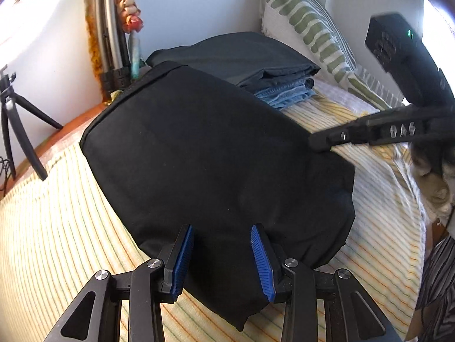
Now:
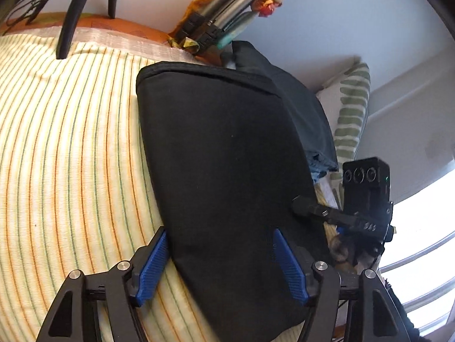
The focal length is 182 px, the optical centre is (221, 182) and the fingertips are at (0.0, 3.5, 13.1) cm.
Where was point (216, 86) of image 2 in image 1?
[117, 113]
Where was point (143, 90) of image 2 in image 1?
[86, 156]
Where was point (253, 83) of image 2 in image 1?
[145, 82]
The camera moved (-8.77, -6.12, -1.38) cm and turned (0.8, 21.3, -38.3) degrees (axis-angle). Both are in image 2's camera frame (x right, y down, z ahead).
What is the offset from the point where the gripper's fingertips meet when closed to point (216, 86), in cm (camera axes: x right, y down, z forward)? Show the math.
Same point in image 1: (117, 113)
Lens distortion: too large to triangulate
Estimated depth ≈ 15.1 cm
Right of the camera ≈ -0.5 cm
Down from the camera ≈ -8.9 cm
From the fingertips = (right, down, depth) − fingertips = (-0.5, -8.9, 15.1) − (0.0, 3.5, 13.1) = (-0.5, -12.4, 2.0) cm
Between the fingers? no
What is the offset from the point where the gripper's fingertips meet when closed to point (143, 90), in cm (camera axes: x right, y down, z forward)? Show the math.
Same point in image 1: (86, 156)
Lens distortion: too large to triangulate
Estimated depth ≈ 12.2 cm
Right of the camera ≈ -6.3 cm
Down from the camera ≈ -7.4 cm
From the fingertips = (right, down, depth) − fingertips = (-6.3, -7.4, 12.2) − (0.0, 3.5, 13.1) = (-6.3, -10.9, -0.9) cm
Between the fingers? no
